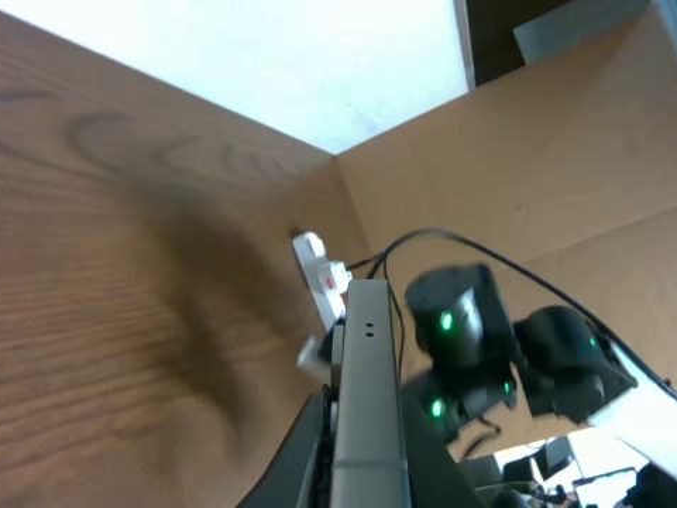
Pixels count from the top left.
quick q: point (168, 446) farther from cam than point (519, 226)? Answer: no
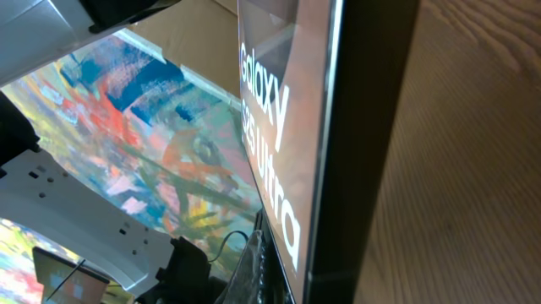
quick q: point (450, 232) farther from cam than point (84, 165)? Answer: no
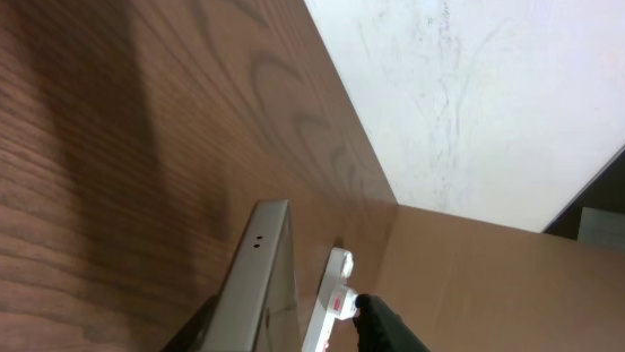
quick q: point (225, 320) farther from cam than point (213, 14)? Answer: no
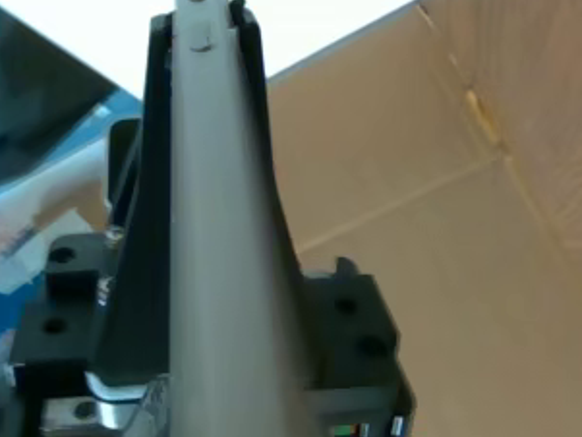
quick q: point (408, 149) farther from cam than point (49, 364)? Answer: yes
